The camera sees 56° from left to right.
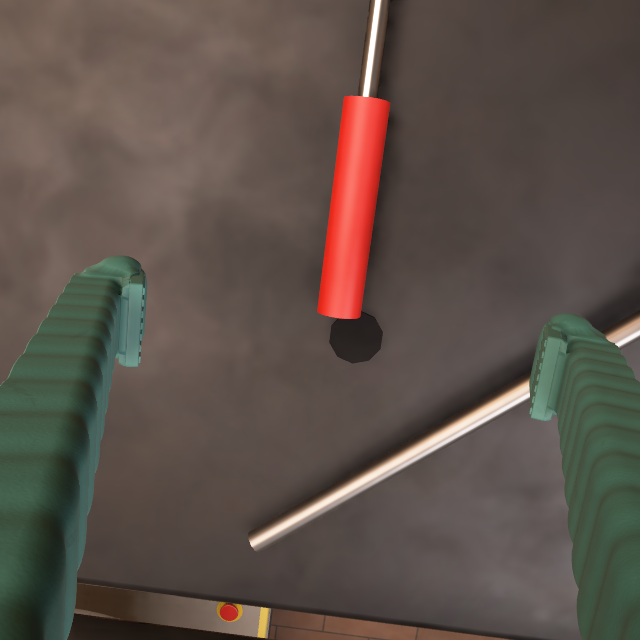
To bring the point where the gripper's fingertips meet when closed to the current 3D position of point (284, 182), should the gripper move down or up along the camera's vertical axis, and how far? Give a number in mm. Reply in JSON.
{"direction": "up", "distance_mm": 92}

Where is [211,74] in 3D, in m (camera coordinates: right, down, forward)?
(-0.067, -0.151, 0.371)

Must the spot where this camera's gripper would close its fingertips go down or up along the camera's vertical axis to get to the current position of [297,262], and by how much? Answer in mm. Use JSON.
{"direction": "up", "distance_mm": 43}

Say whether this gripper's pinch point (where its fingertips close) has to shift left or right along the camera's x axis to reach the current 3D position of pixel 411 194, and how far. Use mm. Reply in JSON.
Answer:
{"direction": "right", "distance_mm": 48}

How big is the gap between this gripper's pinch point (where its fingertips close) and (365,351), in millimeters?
101

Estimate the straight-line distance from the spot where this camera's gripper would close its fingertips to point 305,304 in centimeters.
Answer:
9.9

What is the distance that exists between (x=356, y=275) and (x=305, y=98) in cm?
11.4

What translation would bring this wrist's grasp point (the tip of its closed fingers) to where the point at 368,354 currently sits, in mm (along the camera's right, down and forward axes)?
(22, 18, 98)

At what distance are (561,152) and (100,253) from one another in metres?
0.301

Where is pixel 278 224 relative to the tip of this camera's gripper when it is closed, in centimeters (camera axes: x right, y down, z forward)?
(-3.7, -6.7, 8.6)

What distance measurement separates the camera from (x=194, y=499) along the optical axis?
1.413ft

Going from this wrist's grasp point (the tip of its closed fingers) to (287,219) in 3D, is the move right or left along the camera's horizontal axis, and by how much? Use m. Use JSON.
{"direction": "left", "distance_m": 0.031}

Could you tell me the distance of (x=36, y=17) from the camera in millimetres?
368

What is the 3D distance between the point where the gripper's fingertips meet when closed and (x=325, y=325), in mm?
99

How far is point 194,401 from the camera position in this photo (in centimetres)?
41.5

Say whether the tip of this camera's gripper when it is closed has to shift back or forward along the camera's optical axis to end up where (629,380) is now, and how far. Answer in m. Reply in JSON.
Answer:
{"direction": "back", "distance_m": 0.092}

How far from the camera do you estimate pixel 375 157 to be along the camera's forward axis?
35.5cm

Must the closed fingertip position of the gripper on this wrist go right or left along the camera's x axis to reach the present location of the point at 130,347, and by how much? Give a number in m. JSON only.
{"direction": "left", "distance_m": 0.093}

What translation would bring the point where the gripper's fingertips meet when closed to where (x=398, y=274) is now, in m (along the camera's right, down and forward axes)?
(0.041, -0.035, 0.090)

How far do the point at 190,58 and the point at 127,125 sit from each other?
0.057 metres
